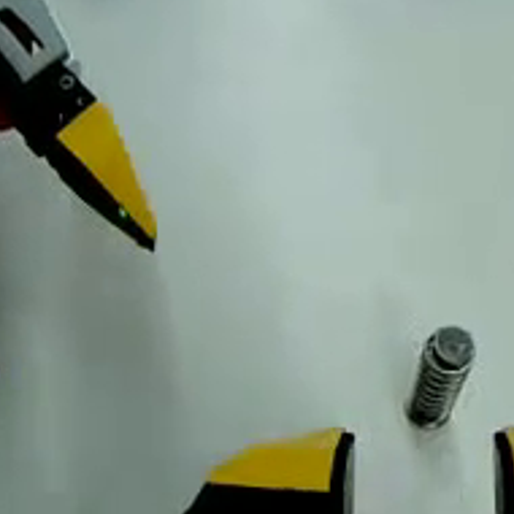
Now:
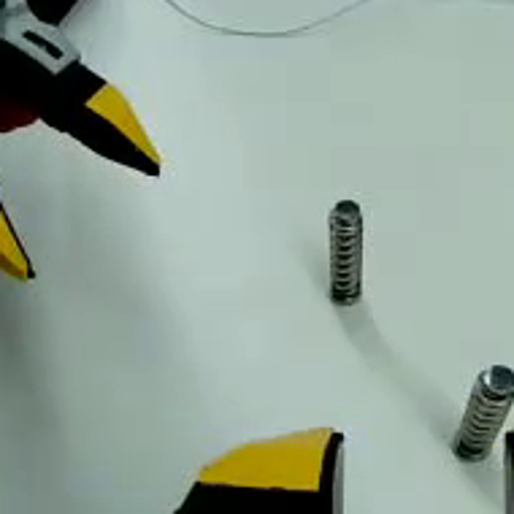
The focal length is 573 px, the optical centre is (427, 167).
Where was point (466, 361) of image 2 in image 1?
out of view
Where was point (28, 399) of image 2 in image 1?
[5, 480]
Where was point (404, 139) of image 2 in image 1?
out of view
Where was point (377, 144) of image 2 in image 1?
[498, 175]
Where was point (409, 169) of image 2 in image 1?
out of view
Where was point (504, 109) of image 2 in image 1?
out of view
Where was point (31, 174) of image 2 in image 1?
hidden
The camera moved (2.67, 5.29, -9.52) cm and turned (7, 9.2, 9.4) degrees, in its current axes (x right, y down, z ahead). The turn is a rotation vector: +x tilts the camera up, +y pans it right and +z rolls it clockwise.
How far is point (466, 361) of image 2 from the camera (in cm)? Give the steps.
Match in image 1: out of view, so can't triangulate
Depth by eye ≈ 25.6 cm
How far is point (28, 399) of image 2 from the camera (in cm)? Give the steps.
Match in image 1: (5, 480)
Lens distortion: too large to triangulate
Depth by eye ≈ 19.9 cm
